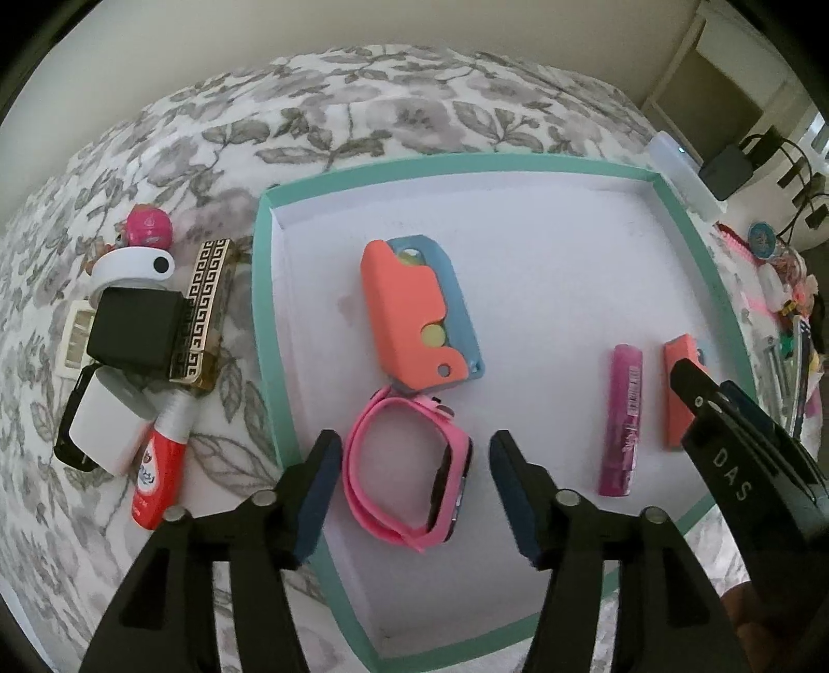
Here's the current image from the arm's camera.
The z-distance from the camera to the orange-and-blue toy is 12.7 centimeters.
The z-distance from the camera to the teal-rimmed box lid is 12.8 centimeters.
The z-distance from the camera to the pink smartwatch is 13.1 centimeters.
The z-distance from the camera to the floral bedspread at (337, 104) is 19.6 centimeters.
